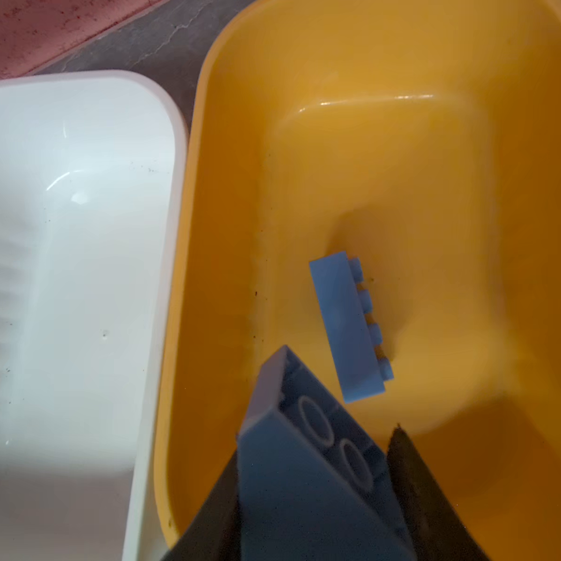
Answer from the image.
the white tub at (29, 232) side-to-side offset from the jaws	Left: 0.194 meters.
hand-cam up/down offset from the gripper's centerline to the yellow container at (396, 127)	Up: 0.075 meters.
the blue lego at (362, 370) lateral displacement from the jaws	Right: 0.021 meters.
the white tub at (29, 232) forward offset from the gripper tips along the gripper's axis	0.143 meters.
